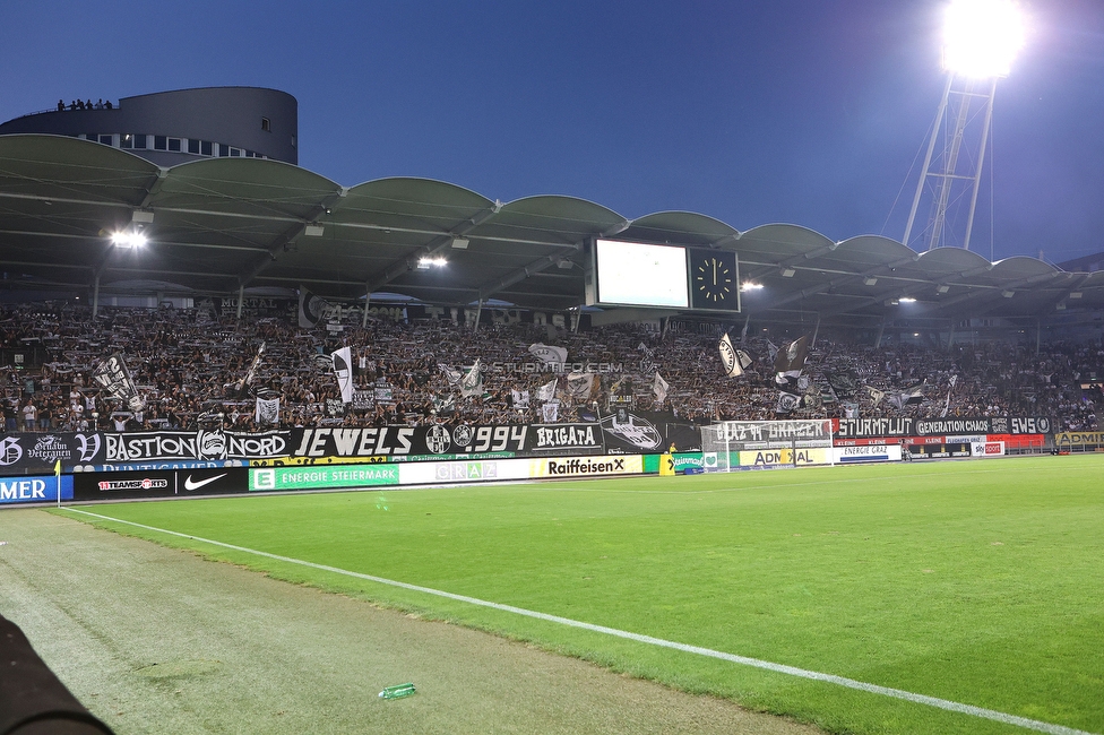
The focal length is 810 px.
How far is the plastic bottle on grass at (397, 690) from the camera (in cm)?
484.4
